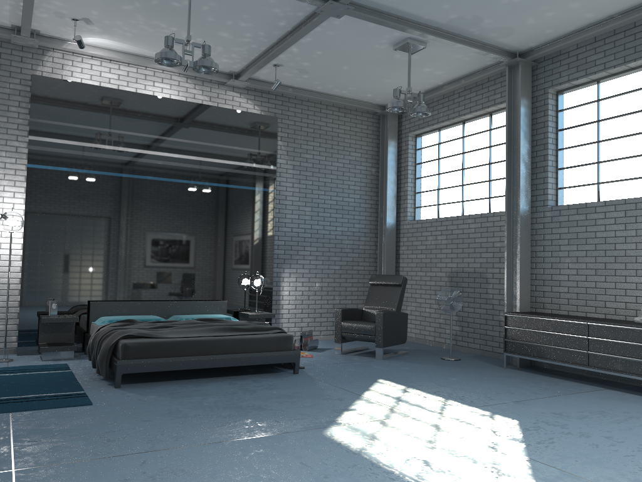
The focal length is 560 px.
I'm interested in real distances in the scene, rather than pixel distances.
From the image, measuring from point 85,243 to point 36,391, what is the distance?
2736mm

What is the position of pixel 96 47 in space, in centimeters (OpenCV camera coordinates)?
(-294, -254, 730)

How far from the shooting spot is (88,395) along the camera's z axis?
485cm

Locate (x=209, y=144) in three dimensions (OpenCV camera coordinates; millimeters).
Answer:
(-1627, -1409, 8085)

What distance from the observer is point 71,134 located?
7171 millimetres

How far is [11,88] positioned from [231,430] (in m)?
5.54

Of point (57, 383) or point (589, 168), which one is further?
point (589, 168)

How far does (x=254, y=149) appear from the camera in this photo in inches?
332

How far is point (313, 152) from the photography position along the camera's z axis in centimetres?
912

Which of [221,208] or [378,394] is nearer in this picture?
[378,394]

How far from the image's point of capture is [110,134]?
7406 millimetres

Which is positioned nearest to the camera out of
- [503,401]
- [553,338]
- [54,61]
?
[503,401]

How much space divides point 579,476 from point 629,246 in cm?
366

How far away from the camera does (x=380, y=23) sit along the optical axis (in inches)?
242

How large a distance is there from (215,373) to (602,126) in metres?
5.31

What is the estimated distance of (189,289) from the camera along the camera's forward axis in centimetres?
787

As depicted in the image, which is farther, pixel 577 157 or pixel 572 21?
pixel 577 157

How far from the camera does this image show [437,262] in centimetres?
871

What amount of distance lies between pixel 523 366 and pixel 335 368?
7.89ft

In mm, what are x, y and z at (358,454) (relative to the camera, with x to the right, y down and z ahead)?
(232, 1326, 3463)

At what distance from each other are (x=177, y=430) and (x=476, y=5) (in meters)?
5.10

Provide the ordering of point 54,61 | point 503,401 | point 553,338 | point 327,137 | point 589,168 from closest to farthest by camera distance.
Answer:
point 503,401, point 553,338, point 589,168, point 54,61, point 327,137

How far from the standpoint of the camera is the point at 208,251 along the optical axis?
802 cm
